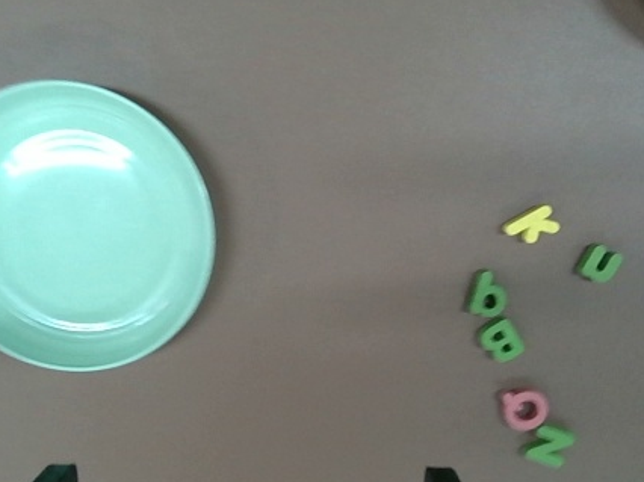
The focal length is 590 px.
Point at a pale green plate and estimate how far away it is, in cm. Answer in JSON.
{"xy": [65, 225], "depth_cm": 41.6}
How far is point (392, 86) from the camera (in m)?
0.399
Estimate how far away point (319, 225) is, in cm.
42.1
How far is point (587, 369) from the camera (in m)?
0.450
